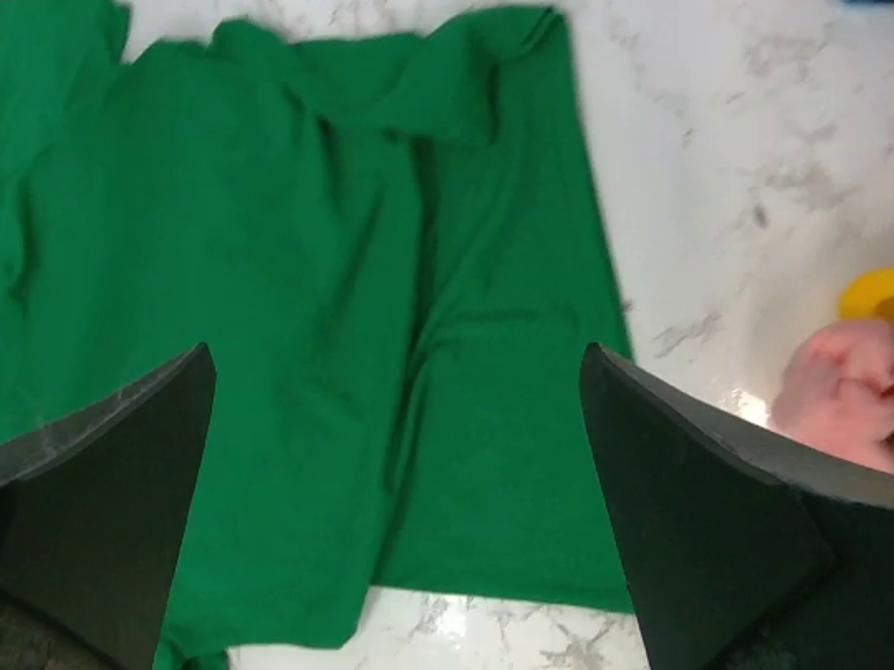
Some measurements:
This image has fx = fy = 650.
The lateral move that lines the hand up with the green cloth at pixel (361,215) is 2.4 centimeters to the left.
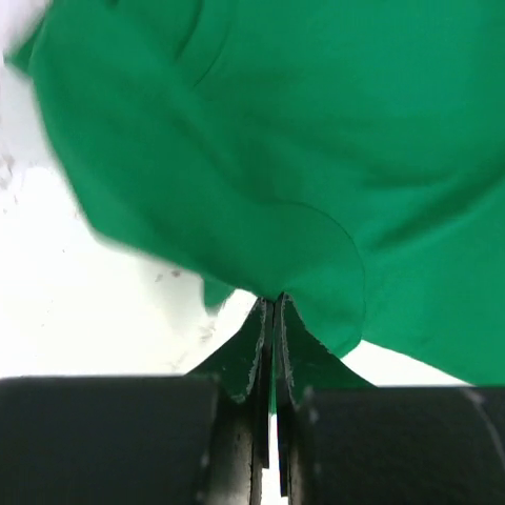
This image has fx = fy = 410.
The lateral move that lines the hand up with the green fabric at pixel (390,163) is 8.6 centimeters to the right.
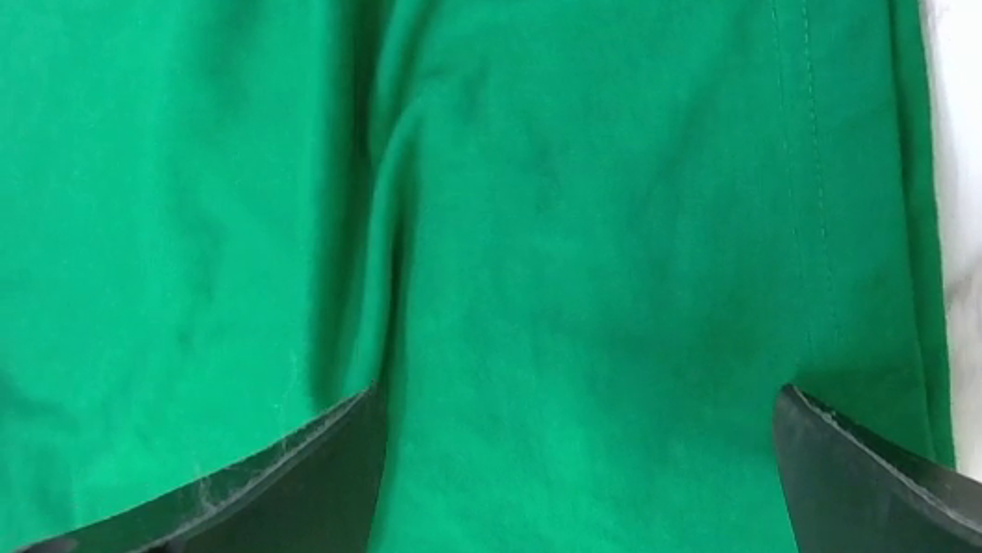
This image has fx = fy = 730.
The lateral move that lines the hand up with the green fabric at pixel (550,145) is 0.7 centimeters to the left.
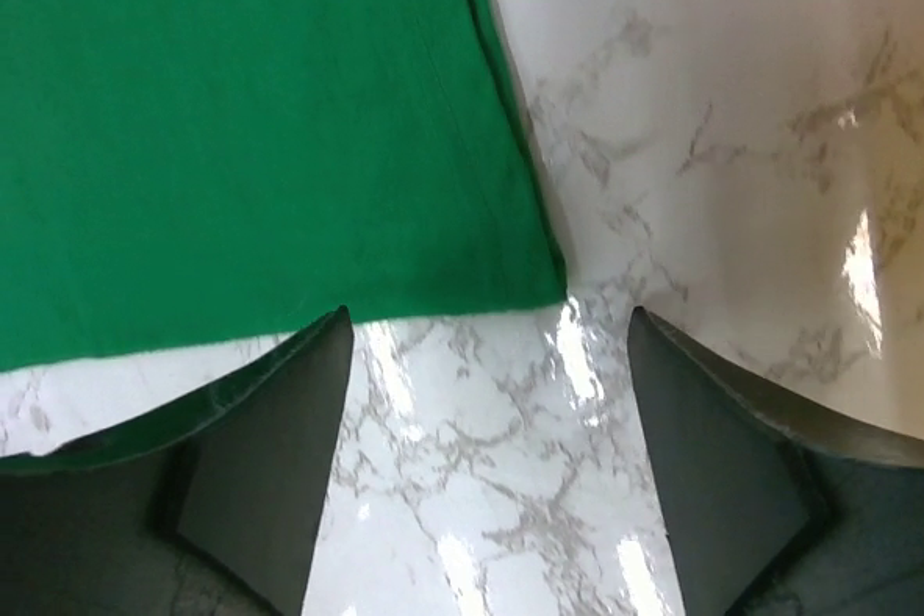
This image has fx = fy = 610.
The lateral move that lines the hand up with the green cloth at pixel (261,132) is 6.6 centimeters to the left.
